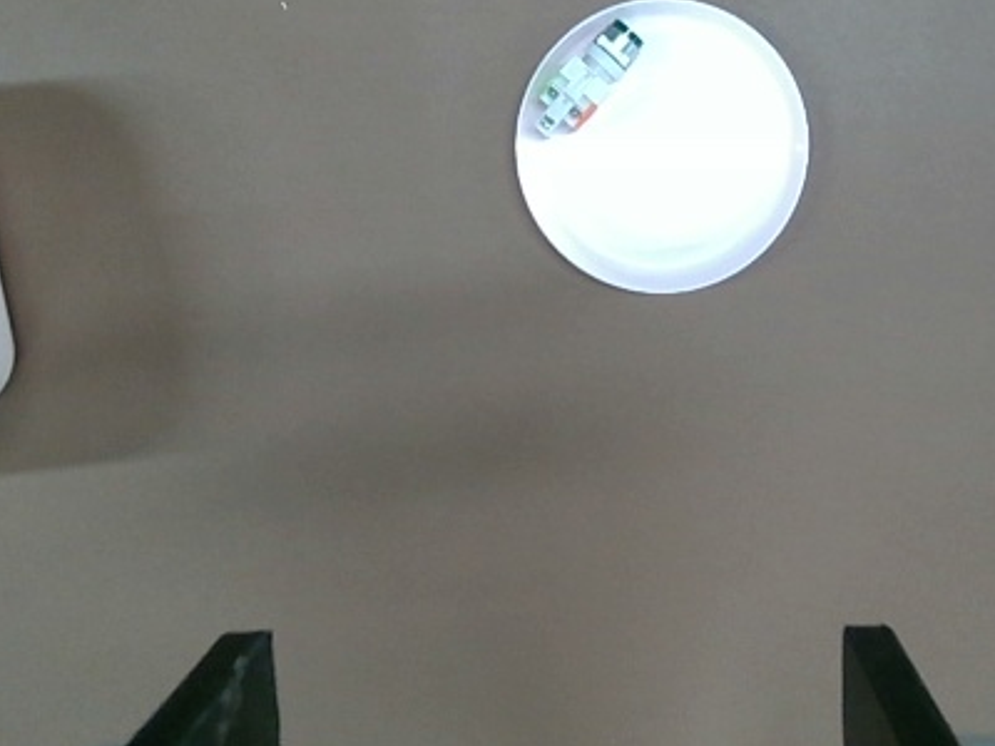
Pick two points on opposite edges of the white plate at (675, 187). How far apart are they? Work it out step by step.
Real size ≈ 18.4 cm
Opposite edges: (516, 145), (807, 145)
Apparent size = 807 - 516 = 291 px
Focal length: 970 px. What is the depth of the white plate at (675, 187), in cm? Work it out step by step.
Distance from the camera = focal length × real size / apparent size = 970 × 18.4 / 291 = 61.3 cm
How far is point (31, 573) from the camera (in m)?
0.678
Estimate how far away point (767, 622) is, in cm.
67.3
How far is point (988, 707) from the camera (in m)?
0.680
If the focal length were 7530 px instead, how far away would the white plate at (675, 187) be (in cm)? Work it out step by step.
Distance from the camera = focal length × real size / apparent size = 7530 × 18.4 / 291 = 476.1 cm
